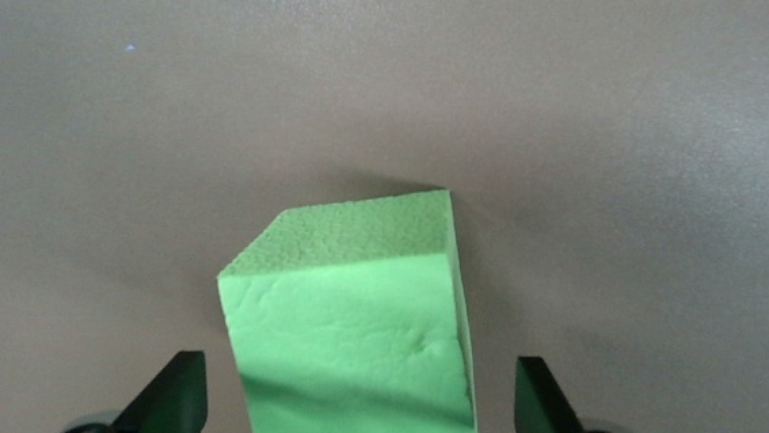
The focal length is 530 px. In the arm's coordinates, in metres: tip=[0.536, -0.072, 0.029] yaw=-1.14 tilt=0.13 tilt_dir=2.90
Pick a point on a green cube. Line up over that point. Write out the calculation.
Green cube: at (351, 338)
Where the gripper would land: (361, 382)
Offset right in the image ≈ 0.002 m
Offset up in the image ≈ 0.028 m
Image right, in the arm's axes = (cos(yaw), sin(yaw)) = (cos(-1.14), sin(-1.14)) = (0.418, -0.909)
Image up, in the arm's axes = (-sin(yaw), cos(yaw)) = (0.909, 0.418)
Move = offset right × image right + offset up × image up = 0.002 × (0.418, -0.909) + 0.028 × (0.909, 0.418) = (0.026, 0.010) m
New position = tip + move = (0.536, -0.072) + (0.026, 0.010) = (0.562, -0.062) m
Distance to move = √(0.026² + 0.010²) = 0.028 m
Lined up already (within 0.02 m)? 0.028 ≥ 0.02, so no
